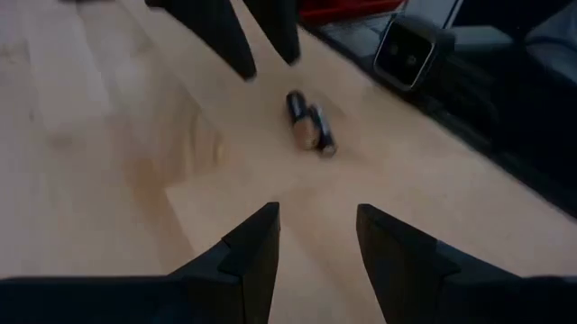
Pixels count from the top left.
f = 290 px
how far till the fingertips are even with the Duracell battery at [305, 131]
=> 89 millimetres
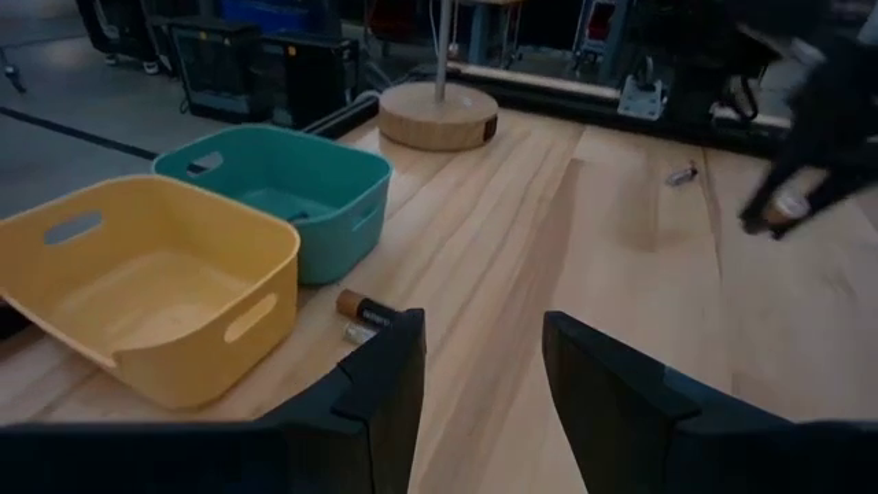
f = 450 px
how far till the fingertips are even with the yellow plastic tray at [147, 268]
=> 181 millimetres
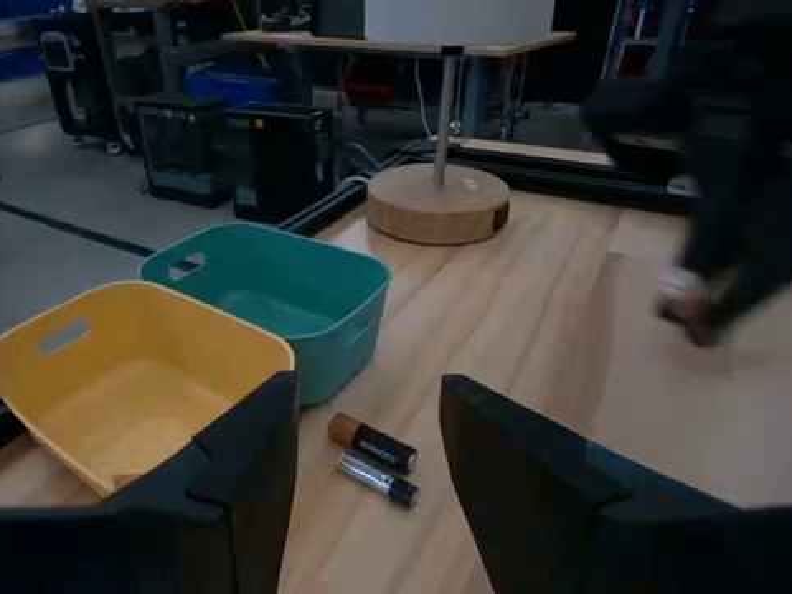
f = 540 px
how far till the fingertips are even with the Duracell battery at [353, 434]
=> 147 millimetres
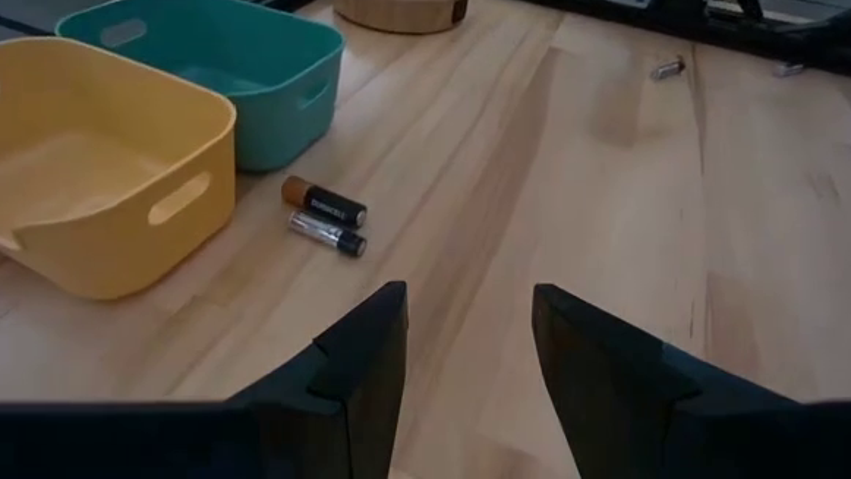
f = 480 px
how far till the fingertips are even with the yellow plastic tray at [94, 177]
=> 161 millimetres
